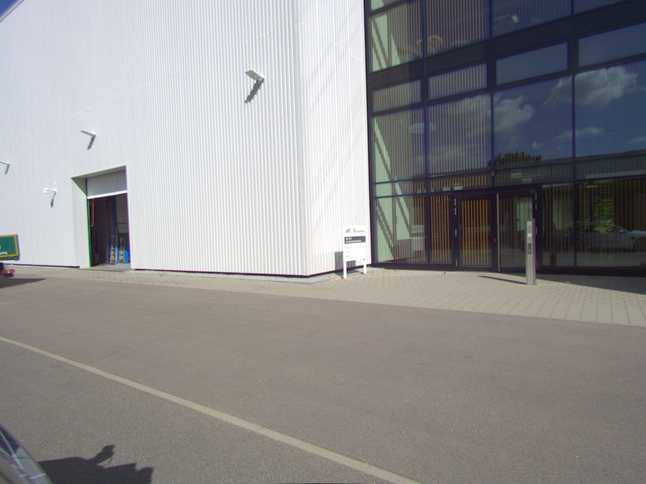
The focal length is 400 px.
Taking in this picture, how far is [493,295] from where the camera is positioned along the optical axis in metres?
8.16

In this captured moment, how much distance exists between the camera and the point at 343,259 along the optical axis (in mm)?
13106

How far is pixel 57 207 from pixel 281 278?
15.3m

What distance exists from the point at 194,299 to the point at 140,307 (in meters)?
1.16

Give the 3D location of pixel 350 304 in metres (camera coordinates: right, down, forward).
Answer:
(0.55, 1.18, 7.81)

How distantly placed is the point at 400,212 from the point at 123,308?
11246 millimetres

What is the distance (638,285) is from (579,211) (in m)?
2.81

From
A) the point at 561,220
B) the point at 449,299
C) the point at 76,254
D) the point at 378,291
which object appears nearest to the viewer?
the point at 449,299

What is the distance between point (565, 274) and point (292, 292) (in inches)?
296

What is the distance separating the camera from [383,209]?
50.8ft

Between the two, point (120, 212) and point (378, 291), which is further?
point (120, 212)

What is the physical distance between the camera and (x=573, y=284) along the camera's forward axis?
29.8ft

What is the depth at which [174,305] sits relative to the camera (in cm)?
882

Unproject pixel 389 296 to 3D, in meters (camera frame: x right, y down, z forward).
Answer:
(1.43, 1.14, 8.66)

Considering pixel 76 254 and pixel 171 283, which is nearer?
pixel 171 283

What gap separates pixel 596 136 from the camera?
1061cm

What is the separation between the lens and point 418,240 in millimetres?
13405

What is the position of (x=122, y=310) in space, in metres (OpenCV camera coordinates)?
(-4.25, 1.41, 8.56)

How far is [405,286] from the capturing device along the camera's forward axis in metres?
9.89

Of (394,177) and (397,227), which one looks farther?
(394,177)

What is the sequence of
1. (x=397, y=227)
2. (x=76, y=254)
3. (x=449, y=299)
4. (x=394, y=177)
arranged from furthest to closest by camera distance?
(x=76, y=254) > (x=394, y=177) > (x=397, y=227) > (x=449, y=299)

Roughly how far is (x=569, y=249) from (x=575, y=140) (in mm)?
2874

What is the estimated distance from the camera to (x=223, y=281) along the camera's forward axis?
12.4m
